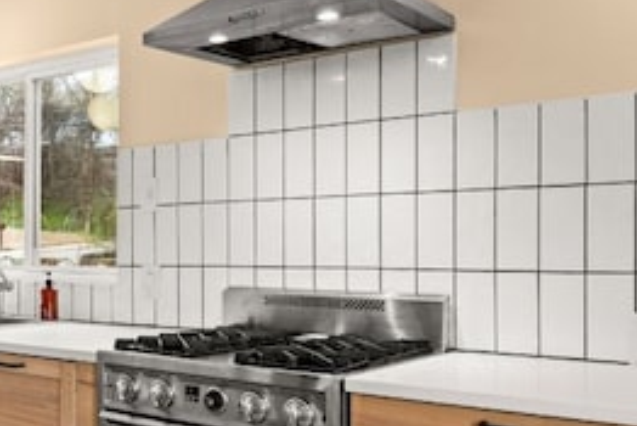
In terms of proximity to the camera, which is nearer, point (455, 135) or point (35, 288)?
point (455, 135)

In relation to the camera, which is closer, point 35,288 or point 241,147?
point 241,147

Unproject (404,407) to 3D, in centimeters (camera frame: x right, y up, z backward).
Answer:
(17, -40, -185)

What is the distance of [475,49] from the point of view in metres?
2.42

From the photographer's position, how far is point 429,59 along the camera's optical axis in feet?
8.14

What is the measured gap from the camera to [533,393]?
5.75 ft

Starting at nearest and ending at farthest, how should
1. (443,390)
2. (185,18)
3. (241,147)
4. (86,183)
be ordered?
(443,390)
(185,18)
(241,147)
(86,183)

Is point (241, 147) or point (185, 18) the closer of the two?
point (185, 18)

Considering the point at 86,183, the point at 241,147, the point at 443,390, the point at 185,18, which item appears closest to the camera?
the point at 443,390

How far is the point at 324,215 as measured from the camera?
264cm

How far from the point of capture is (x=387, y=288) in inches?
99.1

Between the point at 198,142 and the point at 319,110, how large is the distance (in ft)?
1.54

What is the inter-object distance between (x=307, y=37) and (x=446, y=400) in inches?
44.9

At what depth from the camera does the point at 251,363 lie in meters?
2.05

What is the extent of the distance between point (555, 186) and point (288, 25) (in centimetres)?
78

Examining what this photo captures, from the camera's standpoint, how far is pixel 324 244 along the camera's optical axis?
2.63 metres

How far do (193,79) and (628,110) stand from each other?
53.0 inches

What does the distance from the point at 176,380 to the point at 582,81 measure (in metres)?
1.23

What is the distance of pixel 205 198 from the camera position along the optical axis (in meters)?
2.88

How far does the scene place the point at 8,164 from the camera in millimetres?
3618

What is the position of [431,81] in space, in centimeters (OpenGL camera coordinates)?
(29, 35, -248)

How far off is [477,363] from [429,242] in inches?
15.9

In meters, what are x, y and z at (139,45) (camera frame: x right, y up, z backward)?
(-0.64, 0.60, -3.05)
